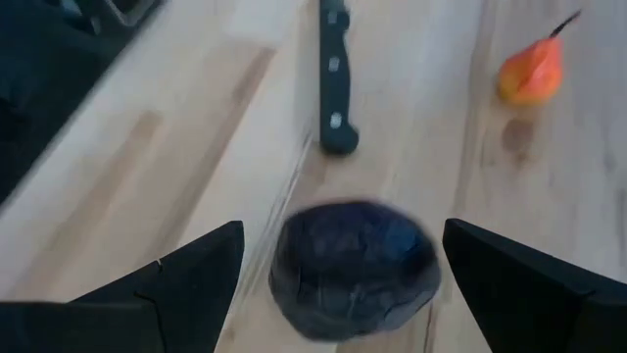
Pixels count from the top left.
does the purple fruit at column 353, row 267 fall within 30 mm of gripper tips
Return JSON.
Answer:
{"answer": true}
